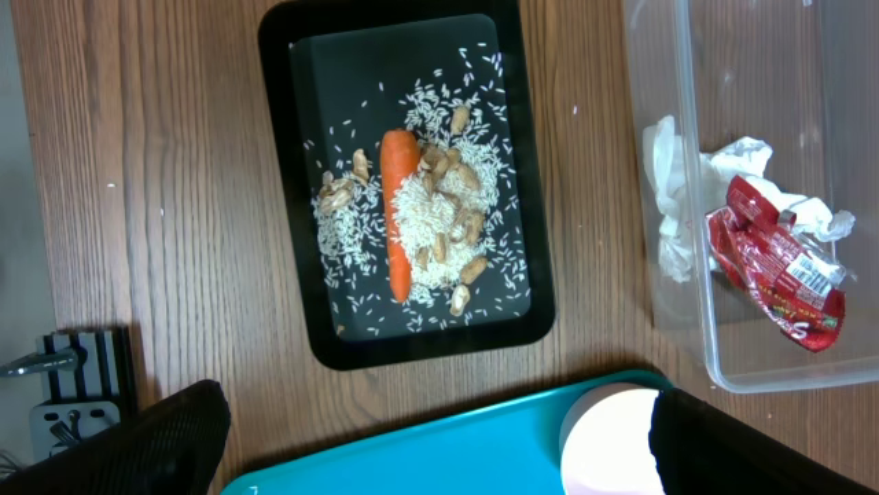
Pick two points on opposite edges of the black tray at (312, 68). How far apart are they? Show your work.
Physical size ≈ 20.2 cm
Edges: (284, 190), (535, 155)
Size in the image = √((535 − 284)² + (190 − 155)²) = 253 px
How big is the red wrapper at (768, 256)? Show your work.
Physical size ≈ 11.8 cm
Edges: (720, 209), (841, 327)
Size in the image = √((841 − 720)² + (327 − 209)²) = 169 px
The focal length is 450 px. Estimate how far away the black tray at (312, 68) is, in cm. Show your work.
Distance from the camera = focal length × physical size / size in the image = 450 × 20.2 / 253 = 35.9 cm
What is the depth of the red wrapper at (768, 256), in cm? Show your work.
Distance from the camera = focal length × physical size / size in the image = 450 × 11.8 / 169 = 31.4 cm
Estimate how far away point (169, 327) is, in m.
0.369
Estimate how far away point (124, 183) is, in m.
0.358
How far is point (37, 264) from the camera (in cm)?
36.2
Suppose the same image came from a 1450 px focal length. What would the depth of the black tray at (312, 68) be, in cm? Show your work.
Distance from the camera = focal length × physical size / size in the image = 1450 × 20.2 / 253 = 115.8 cm
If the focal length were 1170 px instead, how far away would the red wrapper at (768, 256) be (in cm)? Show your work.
Distance from the camera = focal length × physical size / size in the image = 1170 × 11.8 / 169 = 81.7 cm
